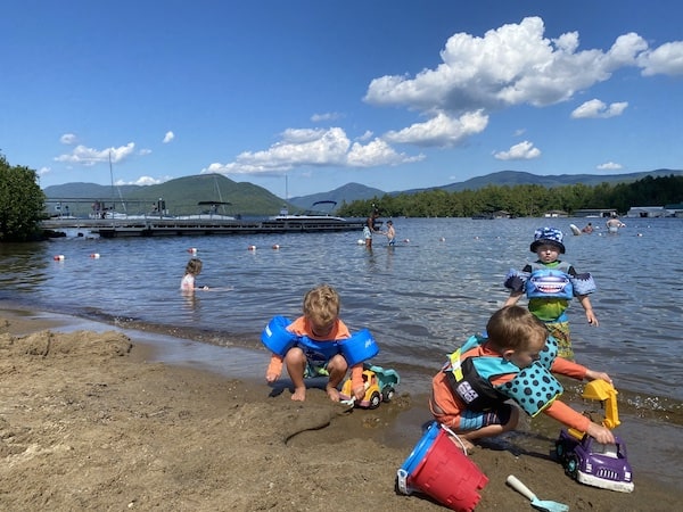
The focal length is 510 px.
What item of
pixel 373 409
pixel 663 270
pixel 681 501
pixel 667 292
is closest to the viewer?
pixel 681 501

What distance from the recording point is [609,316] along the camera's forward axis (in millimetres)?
9930

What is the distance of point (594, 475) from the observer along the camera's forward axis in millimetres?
3449

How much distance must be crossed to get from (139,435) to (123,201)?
57969 millimetres

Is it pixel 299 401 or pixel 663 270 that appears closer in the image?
pixel 299 401

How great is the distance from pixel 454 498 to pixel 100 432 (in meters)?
2.63

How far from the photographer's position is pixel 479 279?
15.8 m

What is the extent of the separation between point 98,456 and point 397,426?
2503mm

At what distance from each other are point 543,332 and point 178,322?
7754 millimetres

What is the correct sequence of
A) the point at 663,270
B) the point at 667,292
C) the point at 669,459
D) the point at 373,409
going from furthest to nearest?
the point at 663,270
the point at 667,292
the point at 373,409
the point at 669,459

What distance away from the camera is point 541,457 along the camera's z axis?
13.3 ft

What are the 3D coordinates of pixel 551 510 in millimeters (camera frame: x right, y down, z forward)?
(1270, 1538, 3062)

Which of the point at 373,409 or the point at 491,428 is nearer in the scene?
the point at 491,428

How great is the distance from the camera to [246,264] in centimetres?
2245

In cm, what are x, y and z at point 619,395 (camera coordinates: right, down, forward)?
(309, 155, 563)

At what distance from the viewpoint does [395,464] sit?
3.51 meters

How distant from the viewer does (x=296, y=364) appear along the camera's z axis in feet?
16.6

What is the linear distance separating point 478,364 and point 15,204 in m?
41.0

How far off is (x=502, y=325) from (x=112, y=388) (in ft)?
13.1

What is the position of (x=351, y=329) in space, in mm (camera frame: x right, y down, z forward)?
(174, 1319, 9102)

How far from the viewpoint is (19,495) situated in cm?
291

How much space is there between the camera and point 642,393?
18.8 feet
